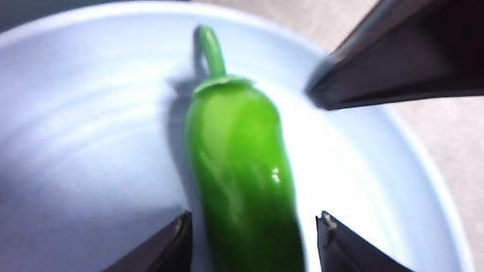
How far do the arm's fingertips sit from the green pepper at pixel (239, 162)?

20 mm.

